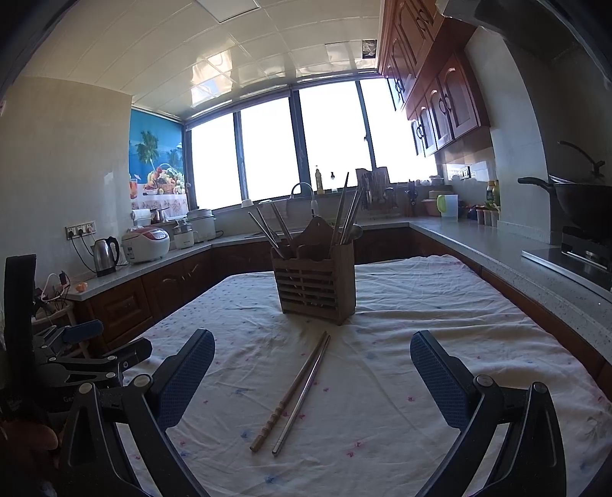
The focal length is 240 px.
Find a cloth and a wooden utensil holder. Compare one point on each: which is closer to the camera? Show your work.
Cloth: at (370, 432), depth ≈ 17.4 cm
Wooden utensil holder: at (319, 289), depth ≈ 40.7 cm
Depths: 17.4 < 40.7
Answer: cloth
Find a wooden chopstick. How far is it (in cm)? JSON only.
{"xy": [285, 399], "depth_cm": 23.1}
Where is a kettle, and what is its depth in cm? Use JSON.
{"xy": [109, 263], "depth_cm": 105.7}
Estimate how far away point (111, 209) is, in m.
1.238
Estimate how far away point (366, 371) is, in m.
0.265
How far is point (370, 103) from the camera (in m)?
1.869
